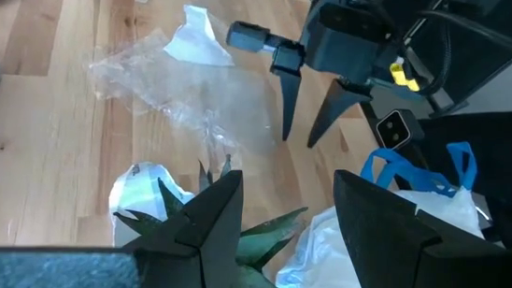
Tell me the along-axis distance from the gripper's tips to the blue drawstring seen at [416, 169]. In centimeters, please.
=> 22.7 cm or so.
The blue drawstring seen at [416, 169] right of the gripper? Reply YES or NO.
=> YES
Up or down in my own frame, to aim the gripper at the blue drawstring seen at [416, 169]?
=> Move the gripper down.
